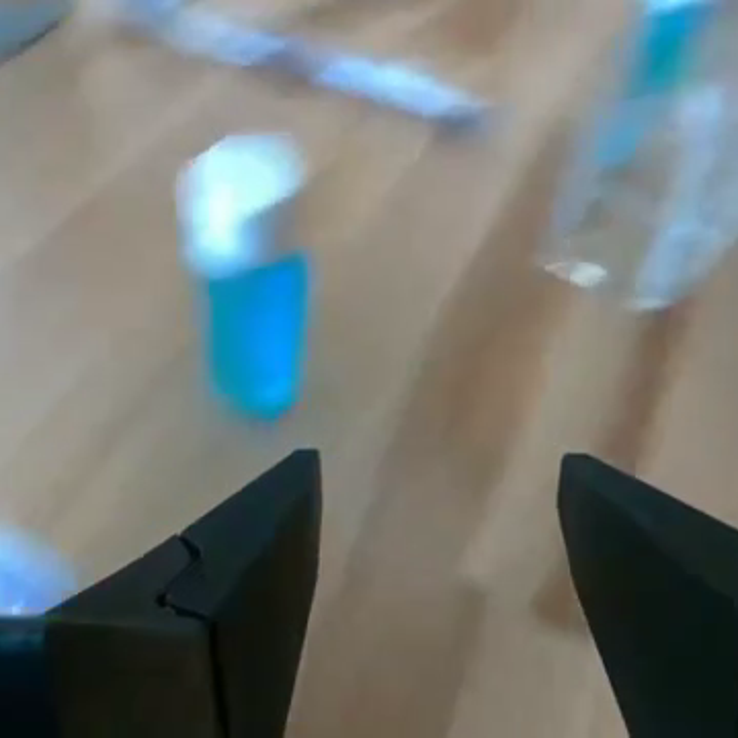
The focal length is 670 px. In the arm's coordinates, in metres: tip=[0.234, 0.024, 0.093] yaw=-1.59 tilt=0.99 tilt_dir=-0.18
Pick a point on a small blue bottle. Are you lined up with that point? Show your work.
Small blue bottle: pixel (253, 306)
Going straight down, the gripper lands at: (337, 634)
Gap right in the image ≈ -0.035 m
Gap up in the image ≈ 0.066 m
Image right, in the arm's axes = (cos(yaw), sin(yaw)) = (cos(-1.59), sin(-1.59)) = (-0.019, -1.000)
Image up, in the arm's axes = (-sin(yaw), cos(yaw)) = (1.000, -0.019)
Move = gap right × image right + gap up × image up = -0.035 × (-0.019, -1.000) + 0.066 × (1.000, -0.019) = (0.067, 0.034) m
New position = tip + move = (0.234, 0.024) + (0.067, 0.034) = (0.301, 0.058) m
Length of the move = √(0.067² + 0.034²) = 0.075 m
Lined up (within 0.02 m)? 0.075 ≥ 0.02, so no
